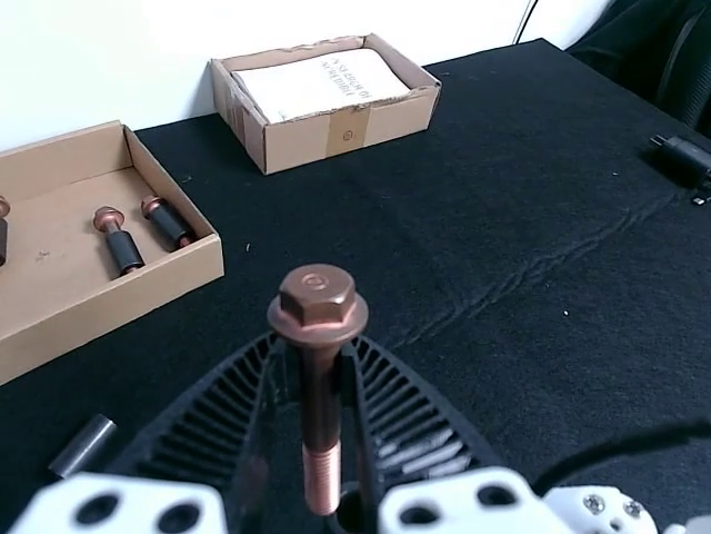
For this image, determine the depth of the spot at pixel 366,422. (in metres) The camera is 0.092 m from the spot at pixel 366,422.
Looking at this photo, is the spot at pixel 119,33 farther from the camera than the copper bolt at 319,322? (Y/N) Y
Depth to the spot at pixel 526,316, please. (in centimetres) It's 35.3 cm away.
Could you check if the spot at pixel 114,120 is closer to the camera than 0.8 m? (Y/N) Y
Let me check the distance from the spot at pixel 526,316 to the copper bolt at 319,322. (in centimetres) approx 27.7 cm
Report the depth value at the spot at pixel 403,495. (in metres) It's roughly 0.073 m from the lens.
